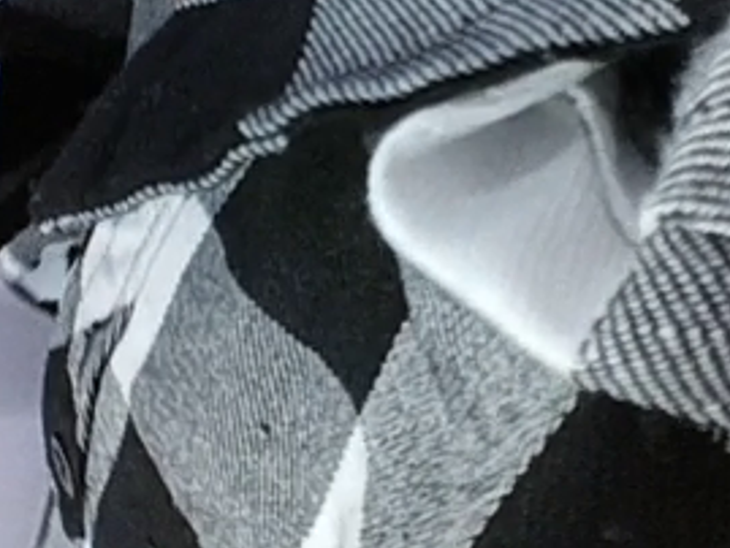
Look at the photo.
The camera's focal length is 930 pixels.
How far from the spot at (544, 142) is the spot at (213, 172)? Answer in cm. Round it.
5 cm
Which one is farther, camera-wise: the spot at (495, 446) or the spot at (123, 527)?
the spot at (123, 527)
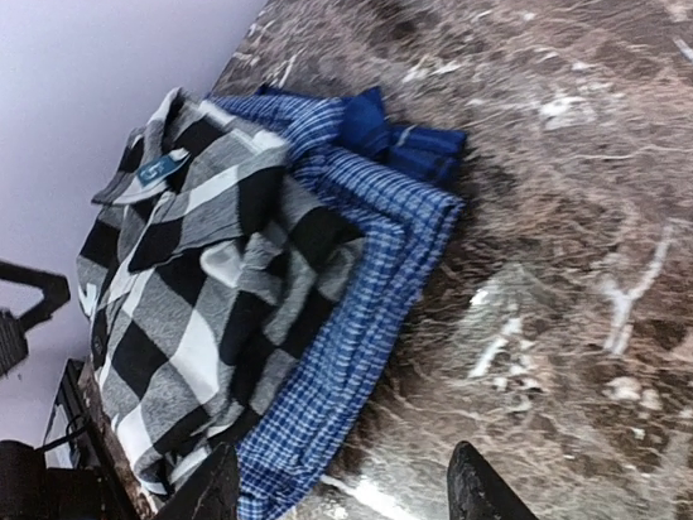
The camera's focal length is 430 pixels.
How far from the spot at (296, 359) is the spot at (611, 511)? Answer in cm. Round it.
18 cm
